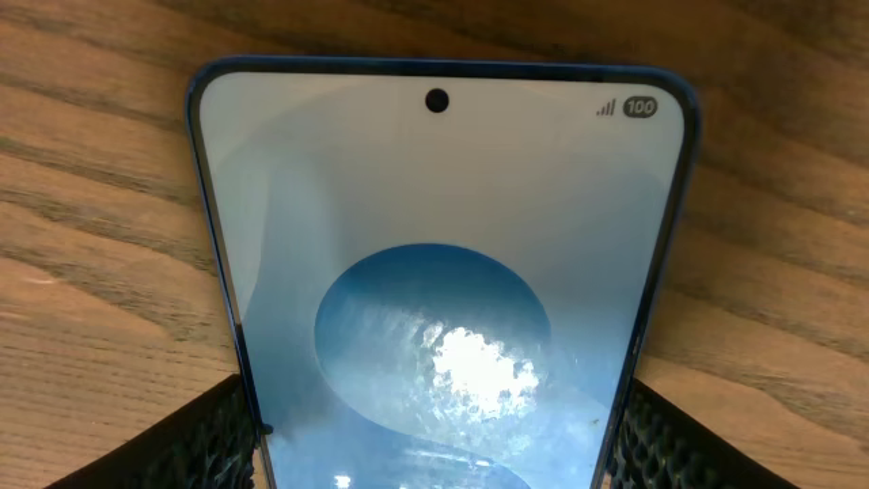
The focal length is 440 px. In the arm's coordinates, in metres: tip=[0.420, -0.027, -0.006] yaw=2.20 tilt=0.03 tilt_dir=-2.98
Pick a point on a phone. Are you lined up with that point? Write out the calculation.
Phone: at (441, 194)
Going straight down, the gripper lands at: (433, 401)
Offset right in the image: about 0.001 m
Offset up in the image: about 0.047 m
Image right, in the arm's axes = (cos(yaw), sin(yaw)) = (cos(2.20), sin(2.20)) = (-0.589, 0.808)
Image up, in the arm's axes = (-sin(yaw), cos(yaw)) = (-0.808, -0.589)
Move = offset right * image right + offset up * image up = 0.001 * (-0.589, 0.808) + 0.047 * (-0.808, -0.589) = (-0.039, -0.027) m
Goal = tip + move = (0.420, -0.027) + (-0.039, -0.027) = (0.381, -0.054) m
Distance to move = sqrt((-0.039)^2 + (-0.027)^2) = 0.047 m
Lined up (within 0.02 m)? 0.047 >= 0.02, so no
